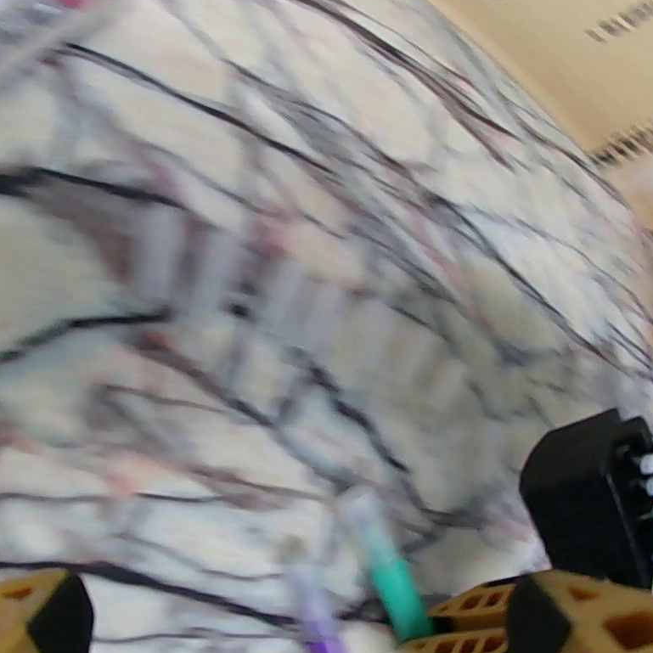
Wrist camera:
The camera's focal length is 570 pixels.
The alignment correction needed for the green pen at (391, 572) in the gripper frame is 4.8 cm right and 11.5 cm down.
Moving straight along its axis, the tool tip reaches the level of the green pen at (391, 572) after 9.1 cm.
